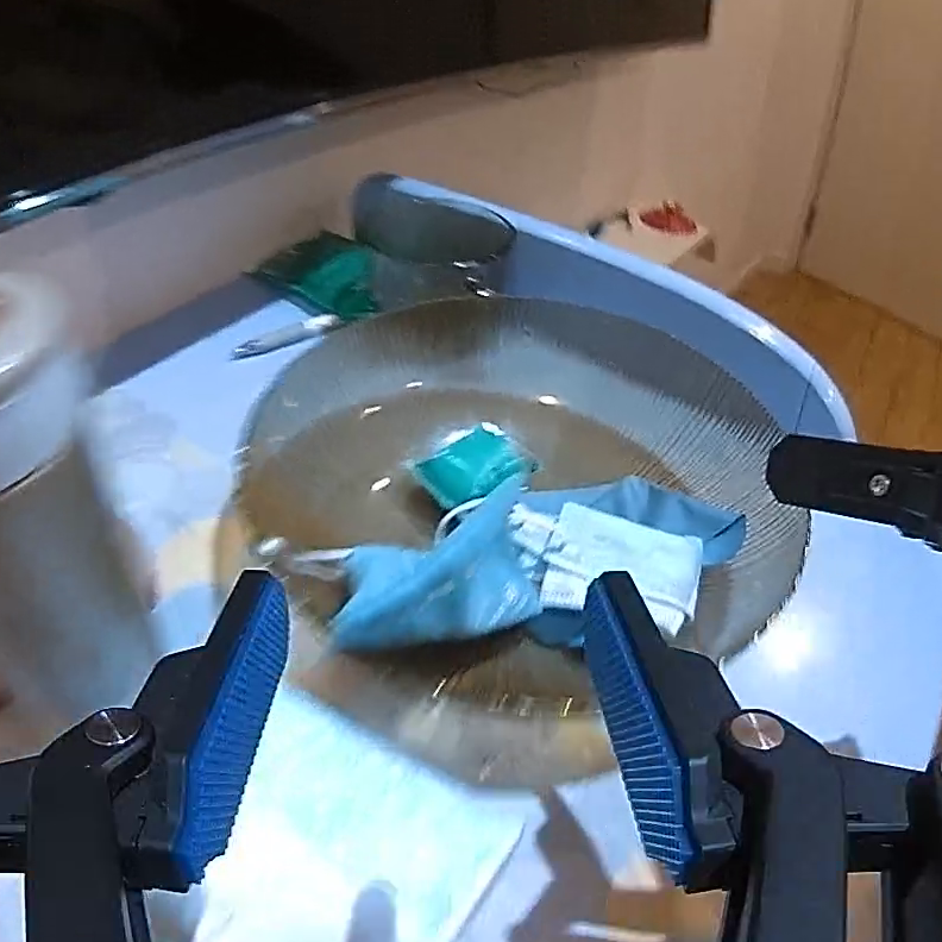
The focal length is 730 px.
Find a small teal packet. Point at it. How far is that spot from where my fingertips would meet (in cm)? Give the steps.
Where the fingertips would meet: at (427, 589), depth ≈ 13.1 cm
Small teal packet: at (468, 465), depth ≈ 38.4 cm
Ahead = object depth − fingertip depth = 38.4 − 13.1 = 25.3 cm
Right of the fingertips ≈ 2.1 cm
Down from the fingertips ≈ 0.0 cm
Straight-line distance = √(ahead² + right² + down²) = √(25.3² + 2.1² + 0.0²) = 25.4 cm
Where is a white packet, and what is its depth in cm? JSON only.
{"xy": [319, 831], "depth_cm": 19.4}
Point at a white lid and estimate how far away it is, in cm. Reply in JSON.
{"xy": [10, 475], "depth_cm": 15.7}
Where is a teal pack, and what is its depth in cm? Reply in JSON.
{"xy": [319, 278], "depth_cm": 56.8}
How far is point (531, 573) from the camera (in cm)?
32.5
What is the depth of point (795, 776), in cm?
6.5
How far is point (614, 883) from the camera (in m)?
0.229
